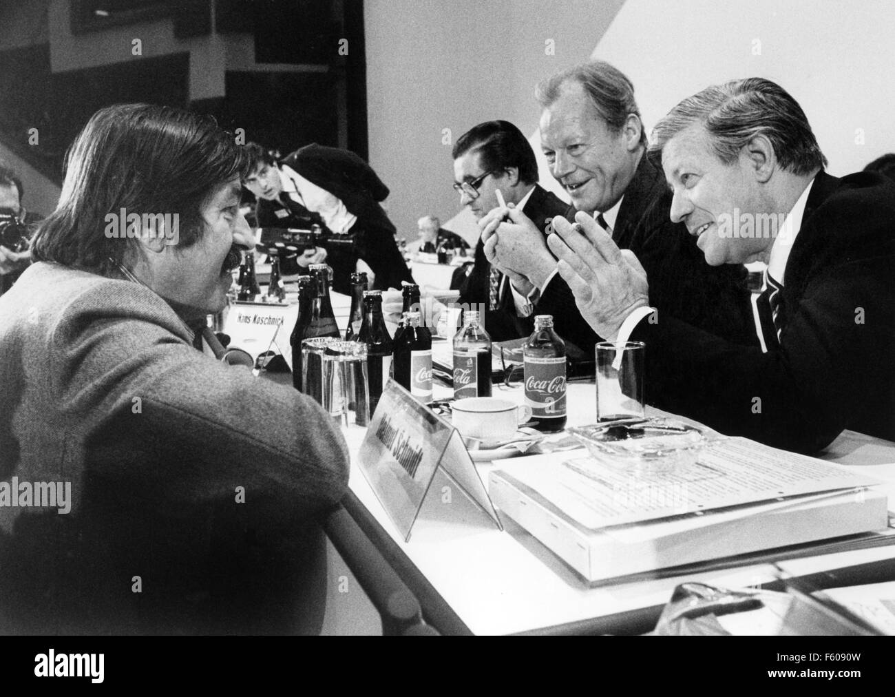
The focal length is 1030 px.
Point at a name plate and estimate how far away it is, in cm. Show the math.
Location: (415, 459)
Edge pixels: (378, 405), (500, 529)
Size in pixels = √((500 - 378)² + (529 - 405)²) = 174 px
Actual size ≈ 18.6 cm
Distance from the camera = focal length · actual size / size in pixels = 1030 · 18.6 / 174 = 110.1 cm
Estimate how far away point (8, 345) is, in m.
1.114
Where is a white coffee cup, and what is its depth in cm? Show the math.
Location: (489, 419)
Edge pixels: (451, 417), (529, 419)
Size in pixels = √((529 - 451)² + (419 - 417)²) = 78 px
Actual size ≈ 9.4 cm
Distance from the camera = focal length · actual size / size in pixels = 1030 · 9.4 / 78 = 124.1 cm
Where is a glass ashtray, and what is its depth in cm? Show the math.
Location: (643, 441)
Edge pixels: (567, 429), (703, 443)
Size in pixels = √((703 - 567)² + (443 - 429)²) = 137 px
Actual size ≈ 14.1 cm
Distance from the camera = focal length · actual size / size in pixels = 1030 · 14.1 / 137 = 106.0 cm
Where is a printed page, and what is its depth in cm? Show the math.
Location: (679, 484)
Edge pixels: (507, 473), (878, 481)
Size in pixels = √((878 - 507)² + (481 - 473)²) = 371 px
Actual size ≈ 36.4 cm
Distance from the camera = focal length · actual size / size in pixels = 1030 · 36.4 / 371 = 101.1 cm
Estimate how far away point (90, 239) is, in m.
1.215
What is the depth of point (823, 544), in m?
0.986
